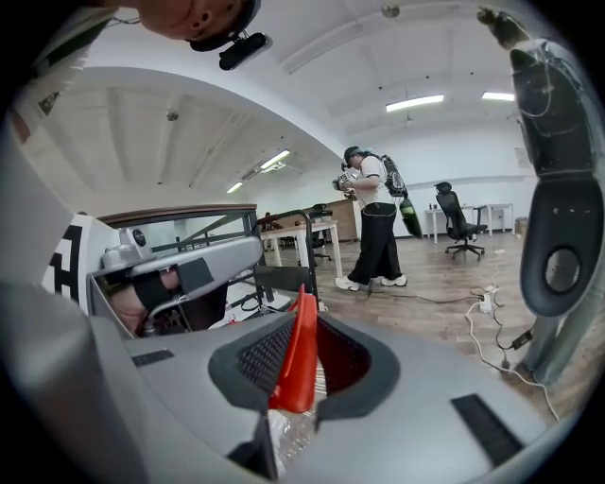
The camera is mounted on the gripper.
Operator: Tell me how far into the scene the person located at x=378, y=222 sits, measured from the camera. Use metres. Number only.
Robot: 1.28
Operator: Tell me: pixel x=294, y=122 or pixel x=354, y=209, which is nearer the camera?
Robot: pixel x=294, y=122
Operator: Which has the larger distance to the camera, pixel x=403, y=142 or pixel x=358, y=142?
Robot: pixel x=358, y=142
